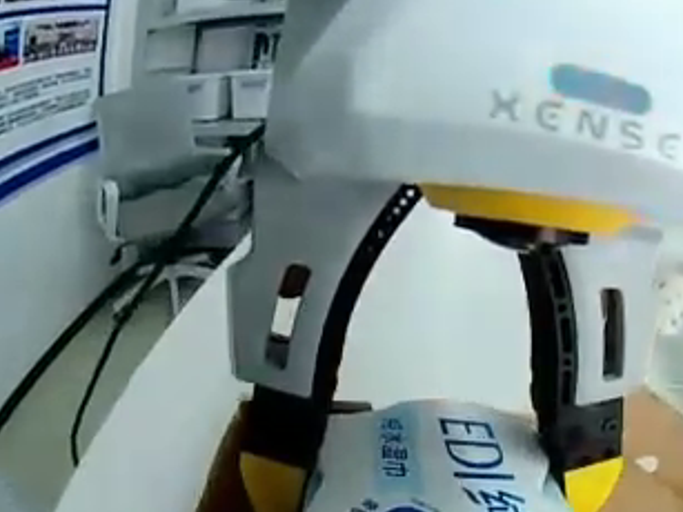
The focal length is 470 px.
Along the viewing direction, how far away is the spot at pixel <319, 455> (millimetres)?

Roughly 124mm.

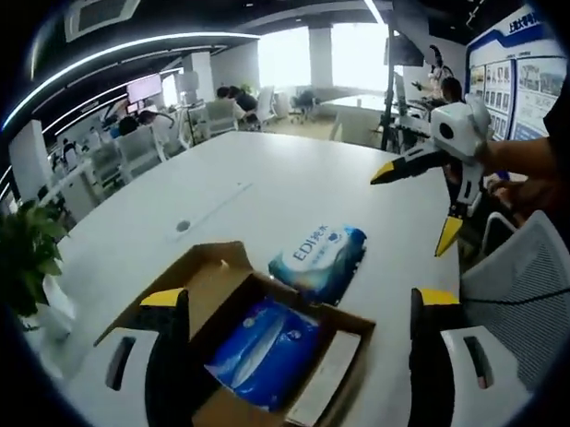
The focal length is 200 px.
Along the viewing direction, how far away is the spot at pixel <248, 112> (millimetres)?

Roughly 2844mm.

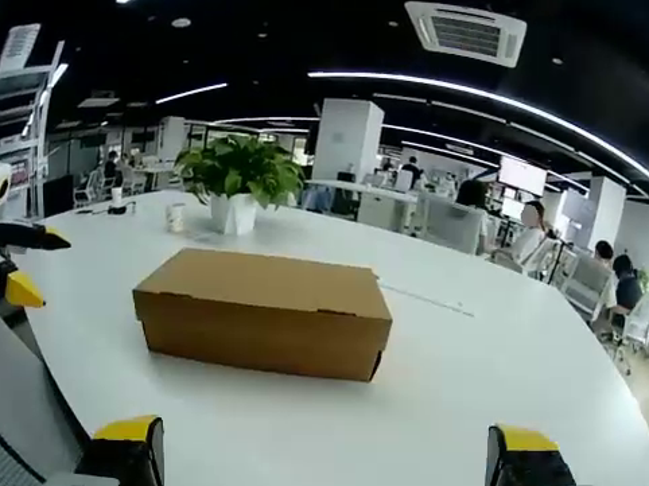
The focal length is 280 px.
Along the viewing direction, how far away is the spot at pixel <116, 234> (millimetres)?

Roughly 734mm.

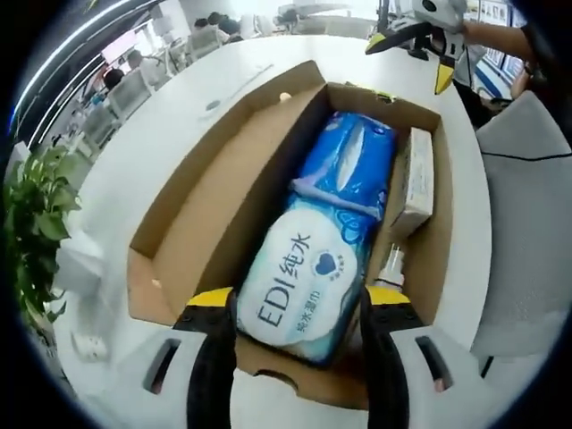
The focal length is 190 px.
Along the viewing direction, how far away is the spot at pixel <313, 159> (millimetres)?

Roughly 188mm.

